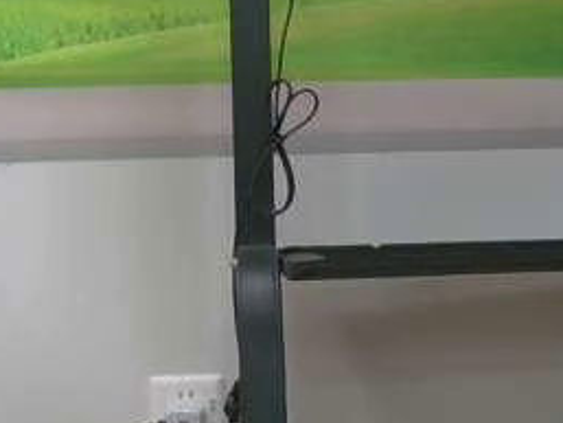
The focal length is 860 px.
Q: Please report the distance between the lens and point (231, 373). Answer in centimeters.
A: about 101.6 centimetres
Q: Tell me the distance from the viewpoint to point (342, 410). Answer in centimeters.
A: about 102.6 centimetres
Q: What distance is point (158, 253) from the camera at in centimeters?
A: about 102.0 centimetres
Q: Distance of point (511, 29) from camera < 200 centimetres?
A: yes
